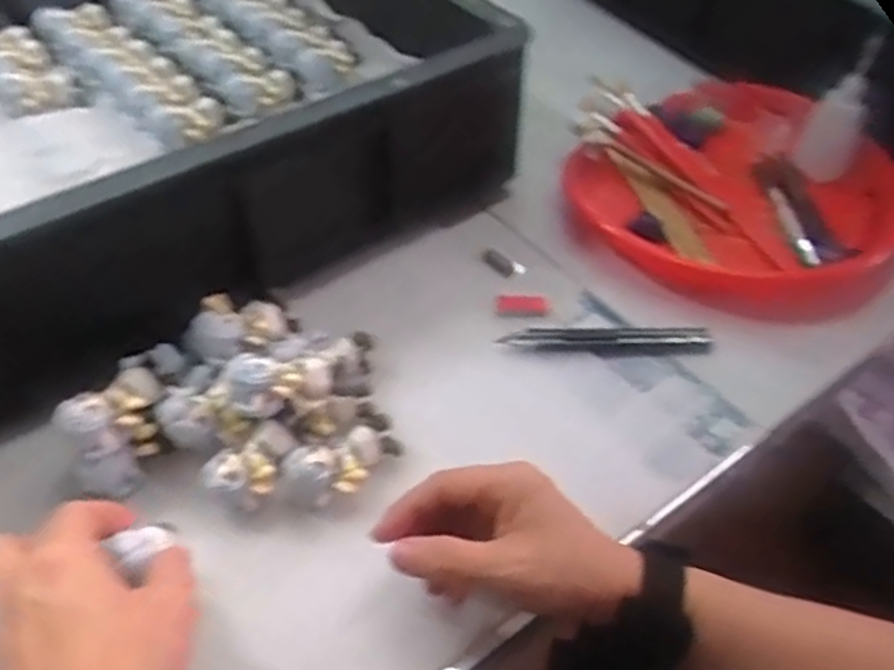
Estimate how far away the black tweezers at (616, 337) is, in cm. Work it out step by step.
Edge pixels: (497, 338), (712, 338)
Physical span parallel to the image plane ≈ 14.0 cm
Apparent span = 712 − 497 = 215 px
Focal length ≈ 840 px
Depth = focal length × physical span / apparent span = 840 × 14.0 / 215 = 54.7 cm
